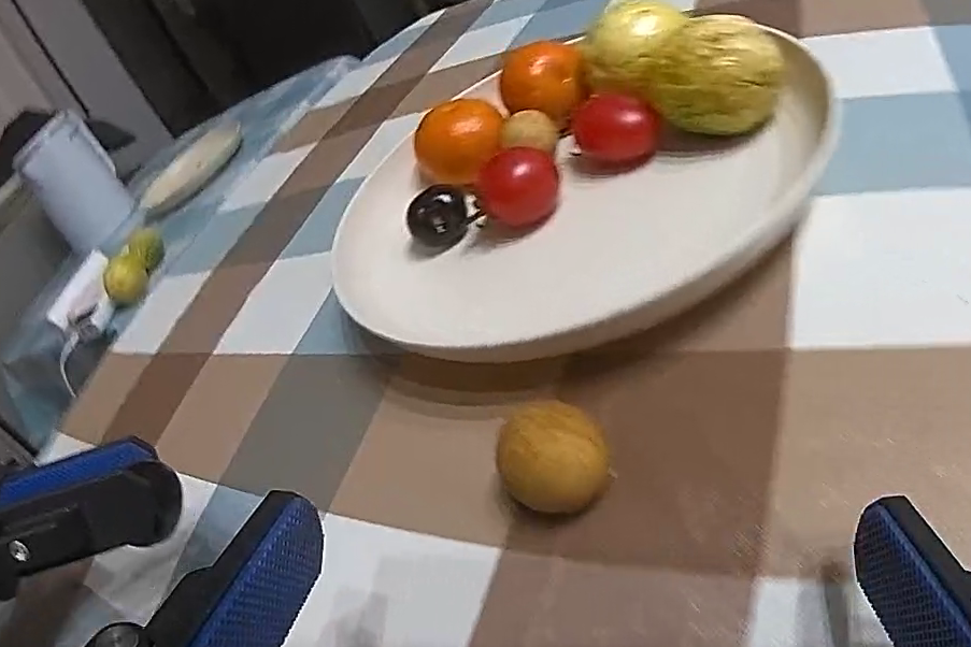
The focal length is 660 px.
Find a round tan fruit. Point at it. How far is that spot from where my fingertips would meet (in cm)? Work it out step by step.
Where the fingertips would meet: at (590, 504), depth ≈ 12.9 cm
Round tan fruit: at (553, 456), depth ≈ 15.6 cm
Ahead = object depth - fingertip depth = 15.6 - 12.9 = 2.7 cm
Right of the fingertips ≈ -0.9 cm
Down from the fingertips ≈ -0.4 cm
Distance = sqrt(ahead^2 + right^2 + down^2) = sqrt(2.7^2 + (-0.9)^2 + (-0.4)^2) = 2.9 cm
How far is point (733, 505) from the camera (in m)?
0.152
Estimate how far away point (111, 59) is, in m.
2.532
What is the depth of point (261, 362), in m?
0.272
